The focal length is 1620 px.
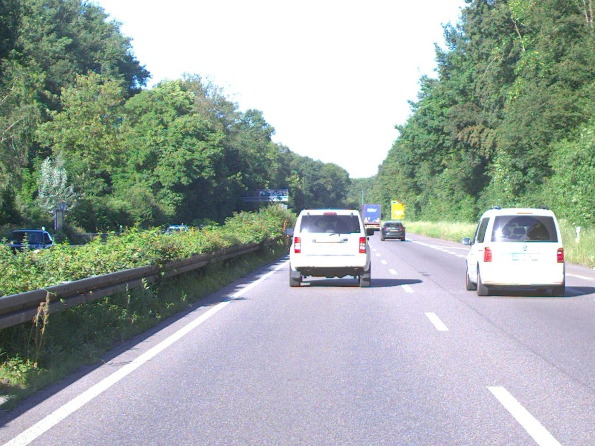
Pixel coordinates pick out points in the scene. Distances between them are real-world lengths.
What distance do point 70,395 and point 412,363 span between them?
4667 millimetres

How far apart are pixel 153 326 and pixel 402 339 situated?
3.39 meters

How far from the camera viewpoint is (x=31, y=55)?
68.1 metres

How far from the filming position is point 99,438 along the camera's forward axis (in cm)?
1130

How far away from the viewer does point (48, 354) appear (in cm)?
1589

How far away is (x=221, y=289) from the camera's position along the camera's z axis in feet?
103

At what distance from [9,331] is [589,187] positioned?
5940cm

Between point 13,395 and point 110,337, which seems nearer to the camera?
point 13,395

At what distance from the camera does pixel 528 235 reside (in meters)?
31.4

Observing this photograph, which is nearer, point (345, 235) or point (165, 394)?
point (165, 394)

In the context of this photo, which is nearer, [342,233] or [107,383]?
[107,383]

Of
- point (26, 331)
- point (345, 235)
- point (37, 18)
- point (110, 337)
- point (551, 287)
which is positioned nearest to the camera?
point (26, 331)

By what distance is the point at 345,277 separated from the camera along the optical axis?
118 ft

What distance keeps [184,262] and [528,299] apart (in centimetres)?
700

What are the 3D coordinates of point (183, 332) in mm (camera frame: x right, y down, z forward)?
(-1533, 1460, 21901)

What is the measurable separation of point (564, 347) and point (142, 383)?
6710 mm

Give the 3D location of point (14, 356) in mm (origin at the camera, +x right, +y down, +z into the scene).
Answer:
(-2766, 1298, 15979)

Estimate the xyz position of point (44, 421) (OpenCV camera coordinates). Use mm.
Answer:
(-1883, 1471, 12161)

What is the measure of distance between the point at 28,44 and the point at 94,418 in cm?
5421

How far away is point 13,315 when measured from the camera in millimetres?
15556

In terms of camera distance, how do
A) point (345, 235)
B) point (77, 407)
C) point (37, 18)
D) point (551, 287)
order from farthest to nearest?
point (37, 18) > point (345, 235) > point (551, 287) > point (77, 407)

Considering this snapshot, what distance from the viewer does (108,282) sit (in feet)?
68.3

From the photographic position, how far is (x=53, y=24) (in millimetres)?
65278
